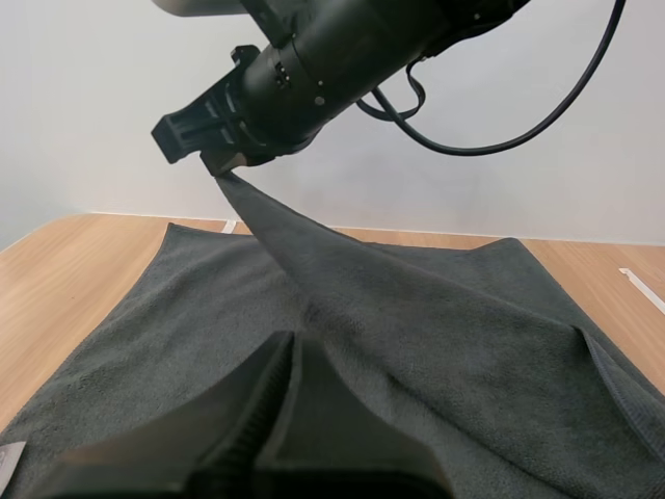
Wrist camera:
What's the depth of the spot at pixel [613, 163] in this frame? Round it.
Roughly 44 cm from the viewpoint.
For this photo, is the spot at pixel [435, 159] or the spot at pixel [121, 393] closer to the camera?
Should be the spot at pixel [121, 393].
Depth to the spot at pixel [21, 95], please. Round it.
It's about 43 cm away.
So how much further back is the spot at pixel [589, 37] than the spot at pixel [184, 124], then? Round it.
My estimate is 16 cm.
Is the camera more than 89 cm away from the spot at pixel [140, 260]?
No.
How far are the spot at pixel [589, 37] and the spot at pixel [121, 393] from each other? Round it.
~50 cm
